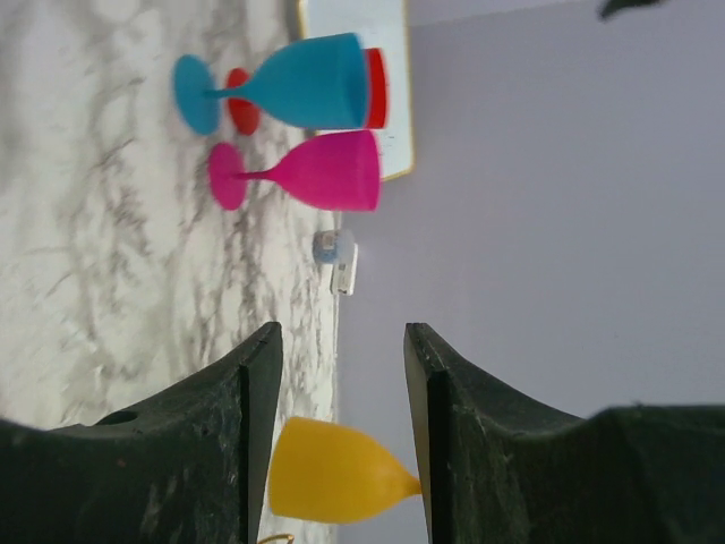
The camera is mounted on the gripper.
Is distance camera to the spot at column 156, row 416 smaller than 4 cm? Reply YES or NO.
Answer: NO
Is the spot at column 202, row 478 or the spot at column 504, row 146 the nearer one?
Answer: the spot at column 202, row 478
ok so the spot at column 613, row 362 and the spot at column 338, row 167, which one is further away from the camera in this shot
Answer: the spot at column 613, row 362
